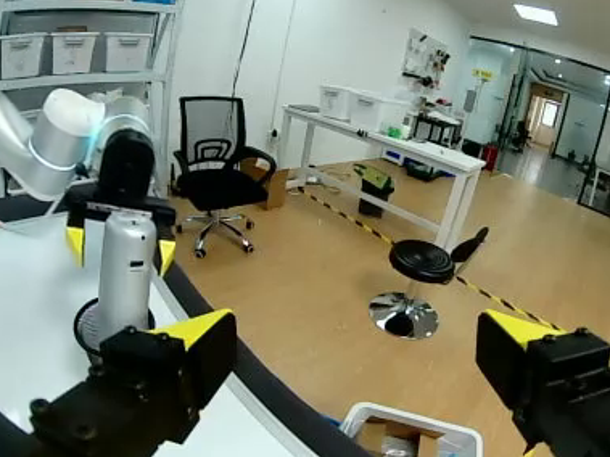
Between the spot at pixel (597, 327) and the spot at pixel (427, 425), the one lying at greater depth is the spot at pixel (597, 327).
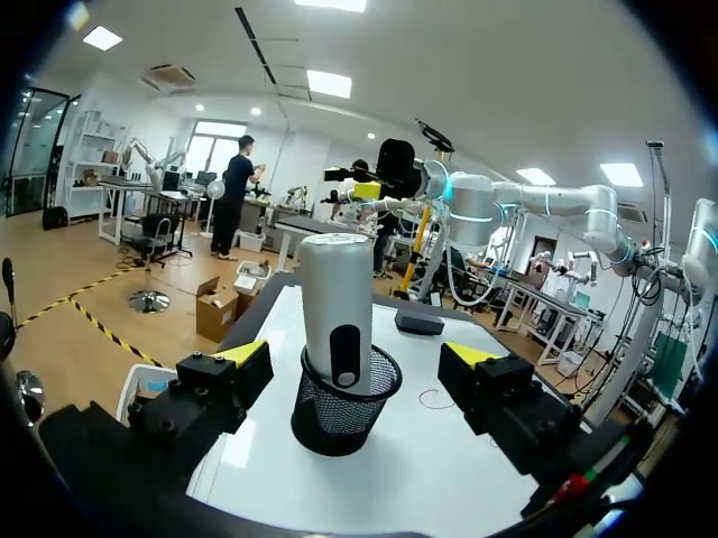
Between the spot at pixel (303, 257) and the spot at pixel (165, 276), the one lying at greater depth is the spot at pixel (165, 276).
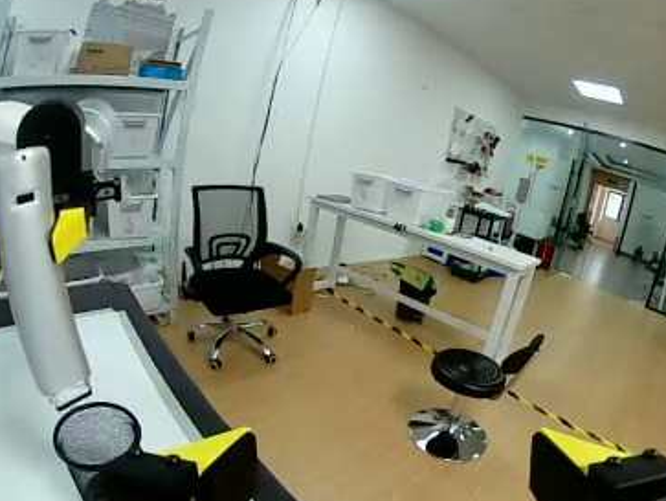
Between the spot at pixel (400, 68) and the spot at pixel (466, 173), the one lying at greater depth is the spot at pixel (466, 173).
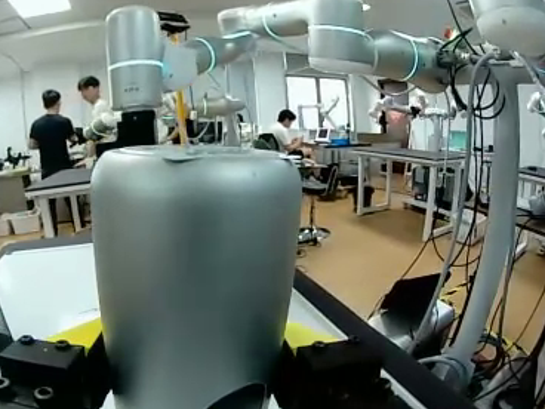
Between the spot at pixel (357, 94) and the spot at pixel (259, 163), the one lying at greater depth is the spot at pixel (357, 94).
